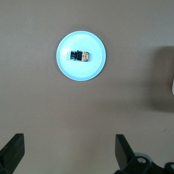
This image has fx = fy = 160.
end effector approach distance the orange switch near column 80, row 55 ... 0.414m.
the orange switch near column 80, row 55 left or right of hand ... Right.
